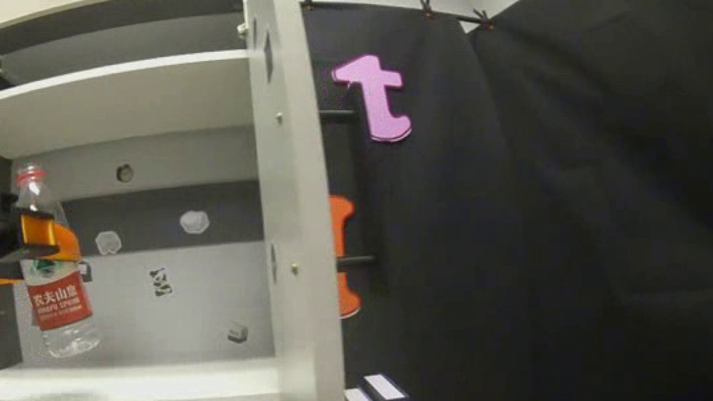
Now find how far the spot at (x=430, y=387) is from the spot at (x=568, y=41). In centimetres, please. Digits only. 108.9
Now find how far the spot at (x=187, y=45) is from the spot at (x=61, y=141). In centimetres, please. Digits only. 30.6
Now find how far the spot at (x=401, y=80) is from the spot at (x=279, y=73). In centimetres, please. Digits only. 95.4
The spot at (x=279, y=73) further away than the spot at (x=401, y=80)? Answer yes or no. no
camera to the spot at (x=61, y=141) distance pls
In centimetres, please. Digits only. 64.1
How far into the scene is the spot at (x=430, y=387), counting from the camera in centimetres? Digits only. 94.1
